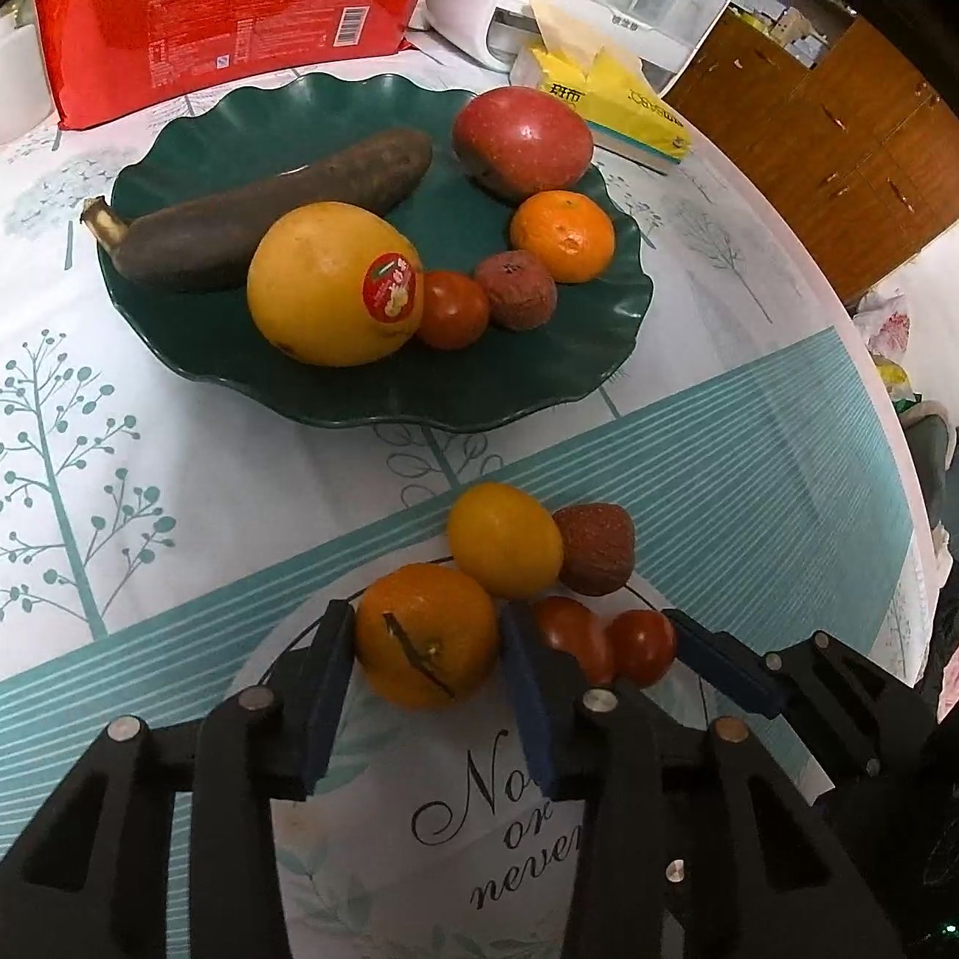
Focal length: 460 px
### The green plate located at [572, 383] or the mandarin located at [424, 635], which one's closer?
mandarin

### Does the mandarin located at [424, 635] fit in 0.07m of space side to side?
yes

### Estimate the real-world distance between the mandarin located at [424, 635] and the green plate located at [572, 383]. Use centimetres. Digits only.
10.0

